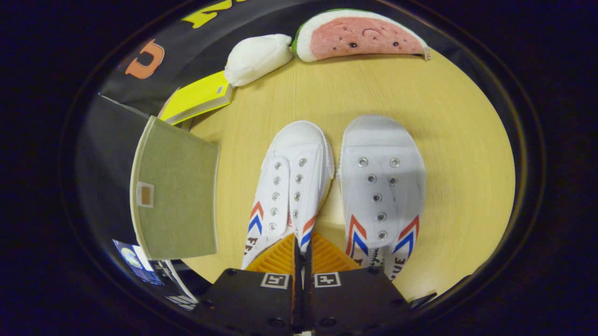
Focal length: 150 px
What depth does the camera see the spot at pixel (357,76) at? About 20.1 cm.
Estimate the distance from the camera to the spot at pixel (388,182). I'd estimate 11.7 cm.
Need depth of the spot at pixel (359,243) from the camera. Looks like 11.0 cm.
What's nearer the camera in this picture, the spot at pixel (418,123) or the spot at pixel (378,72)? The spot at pixel (418,123) is nearer.
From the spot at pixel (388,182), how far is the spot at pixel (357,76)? 22.1 cm or so.
